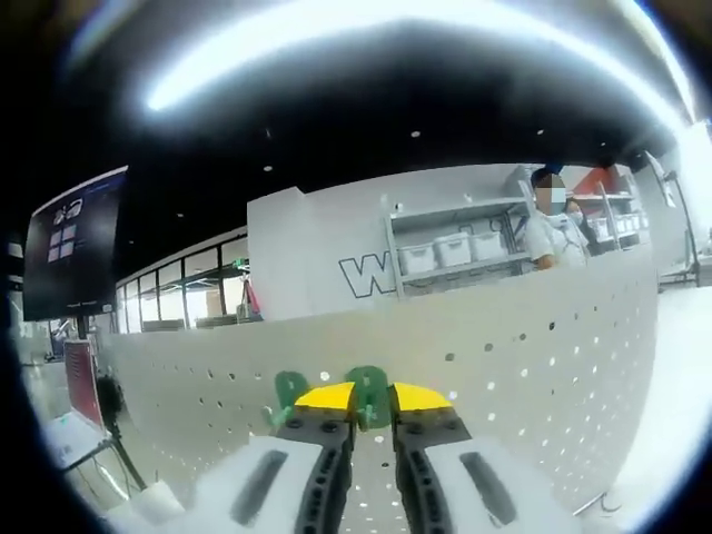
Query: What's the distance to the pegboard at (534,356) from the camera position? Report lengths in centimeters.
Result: approximately 12.2cm
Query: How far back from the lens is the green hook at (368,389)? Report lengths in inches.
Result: approximately 5.2in
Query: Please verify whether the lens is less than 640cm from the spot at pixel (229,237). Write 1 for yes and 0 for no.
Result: 1
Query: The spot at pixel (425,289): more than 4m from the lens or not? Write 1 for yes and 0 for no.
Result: 0
